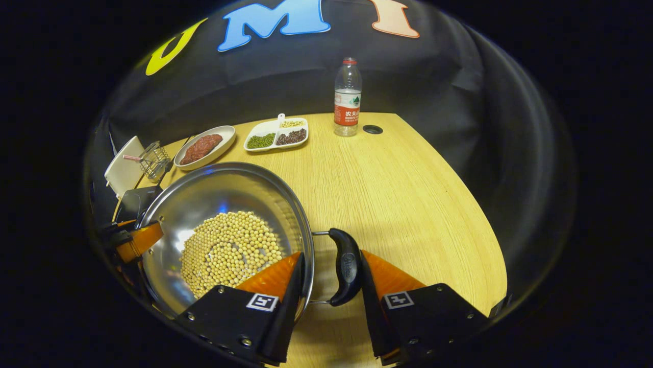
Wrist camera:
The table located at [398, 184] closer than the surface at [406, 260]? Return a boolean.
false
